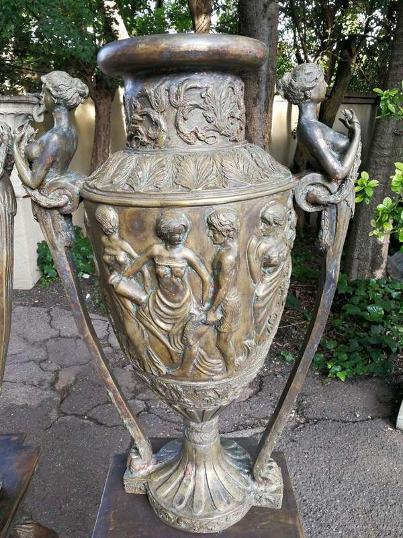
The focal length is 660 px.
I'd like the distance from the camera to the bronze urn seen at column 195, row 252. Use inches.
About 51.1in
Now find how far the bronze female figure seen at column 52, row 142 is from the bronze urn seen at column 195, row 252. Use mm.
About 365mm
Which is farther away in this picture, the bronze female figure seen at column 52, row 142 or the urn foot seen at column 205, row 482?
The urn foot
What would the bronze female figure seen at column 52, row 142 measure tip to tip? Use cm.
About 27.0cm
